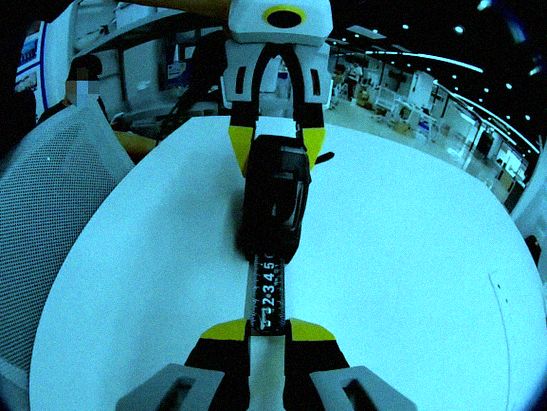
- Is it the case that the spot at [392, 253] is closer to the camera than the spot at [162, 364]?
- no
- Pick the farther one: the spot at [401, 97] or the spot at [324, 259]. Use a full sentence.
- Of the spot at [401, 97] and the spot at [324, 259], the one with the larger depth is the spot at [401, 97].
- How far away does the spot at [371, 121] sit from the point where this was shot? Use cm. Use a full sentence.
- The photo places the spot at [371, 121] at a depth of 344 cm.
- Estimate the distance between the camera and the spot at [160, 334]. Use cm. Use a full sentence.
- Along the camera's viewing axis, the spot at [160, 334] is 11 cm out.
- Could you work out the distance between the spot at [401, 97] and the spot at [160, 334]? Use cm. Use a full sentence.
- Measured in 3D, the distance from the spot at [401, 97] to the spot at [160, 334] is 542 cm.
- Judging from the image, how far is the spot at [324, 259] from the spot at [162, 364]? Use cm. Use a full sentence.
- The estimated distance from the spot at [162, 364] to the spot at [324, 259] is 16 cm.
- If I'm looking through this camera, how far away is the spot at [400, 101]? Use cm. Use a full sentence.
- Relative to the camera, the spot at [400, 101] sits at a depth of 341 cm.
